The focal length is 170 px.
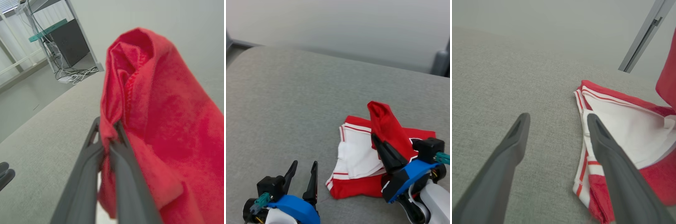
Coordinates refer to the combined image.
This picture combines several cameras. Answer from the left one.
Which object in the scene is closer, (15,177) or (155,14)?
(15,177)

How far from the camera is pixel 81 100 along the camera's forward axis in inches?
16.26

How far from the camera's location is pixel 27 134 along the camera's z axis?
0.382 metres

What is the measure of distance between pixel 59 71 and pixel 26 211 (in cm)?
210.3

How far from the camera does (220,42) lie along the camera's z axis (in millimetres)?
534

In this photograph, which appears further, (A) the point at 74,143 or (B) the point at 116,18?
(B) the point at 116,18

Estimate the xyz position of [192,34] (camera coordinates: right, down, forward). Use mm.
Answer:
(274, -264, 577)

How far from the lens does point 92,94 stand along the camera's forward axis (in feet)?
1.375

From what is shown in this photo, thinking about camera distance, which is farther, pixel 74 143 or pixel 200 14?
pixel 200 14

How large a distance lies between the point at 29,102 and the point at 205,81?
72.67 inches

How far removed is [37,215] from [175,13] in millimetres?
667

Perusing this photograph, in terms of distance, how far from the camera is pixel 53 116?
406 millimetres

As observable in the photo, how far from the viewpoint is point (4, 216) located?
0.229 meters

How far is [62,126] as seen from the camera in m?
0.345

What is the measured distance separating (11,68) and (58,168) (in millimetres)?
3125

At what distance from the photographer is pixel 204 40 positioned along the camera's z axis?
0.564 metres

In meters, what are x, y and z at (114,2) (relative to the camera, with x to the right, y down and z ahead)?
(0.010, -0.469, 0.722)
